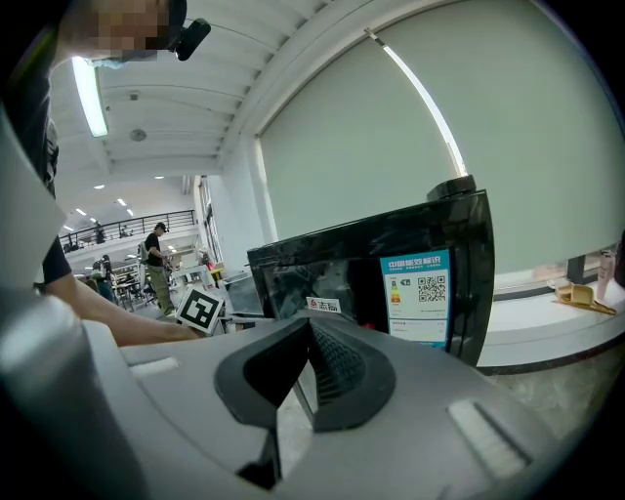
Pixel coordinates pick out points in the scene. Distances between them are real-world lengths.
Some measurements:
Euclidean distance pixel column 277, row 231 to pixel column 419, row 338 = 187.0 cm.
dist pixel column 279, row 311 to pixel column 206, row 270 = 296.6 cm.
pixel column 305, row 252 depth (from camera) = 23.0 cm.
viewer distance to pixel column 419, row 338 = 14.2 cm.
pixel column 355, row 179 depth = 109.3 cm.
